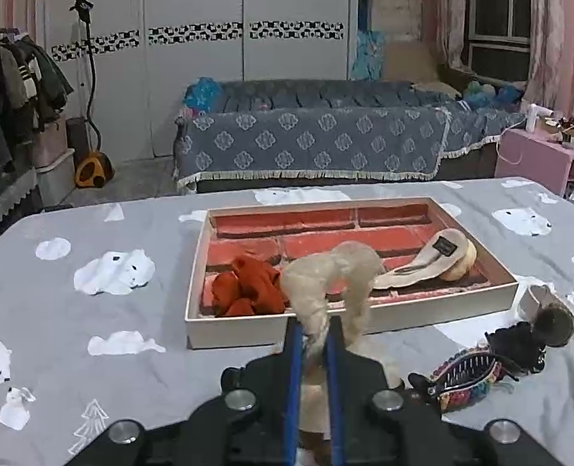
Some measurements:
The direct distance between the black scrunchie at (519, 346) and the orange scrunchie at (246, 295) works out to 9.8 inches.
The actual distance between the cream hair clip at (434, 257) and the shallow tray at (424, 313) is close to 3.7 inches.
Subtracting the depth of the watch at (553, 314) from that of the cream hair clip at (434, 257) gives 4.5 inches.
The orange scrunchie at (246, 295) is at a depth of 13.4 inches.
